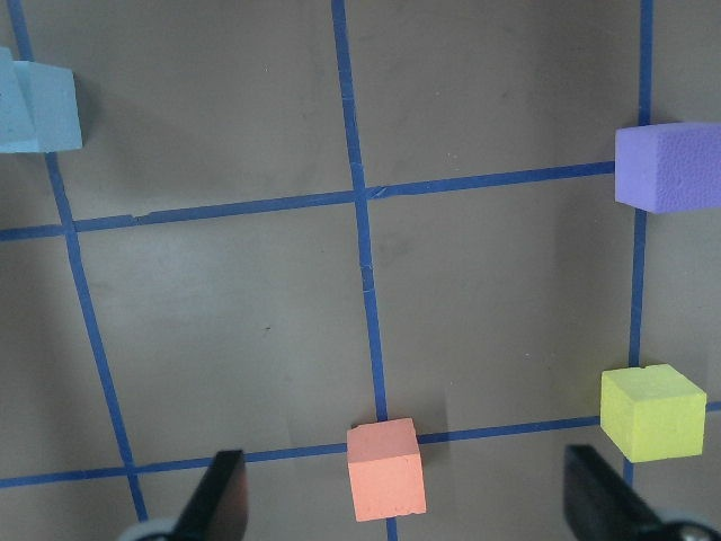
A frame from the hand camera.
1. How far up or down in the gripper frame must the TCP shift to be aligned with the top block at 667,162, in mm?
110 mm up
2. How far ahead of the fingertips is the top block at 667,162, measured along the gripper's pointing direction, in mm?
Approx. 223 mm
3. What's the sideways correction so the jaws line up with the top block at 667,162, in mm?
202 mm to the right
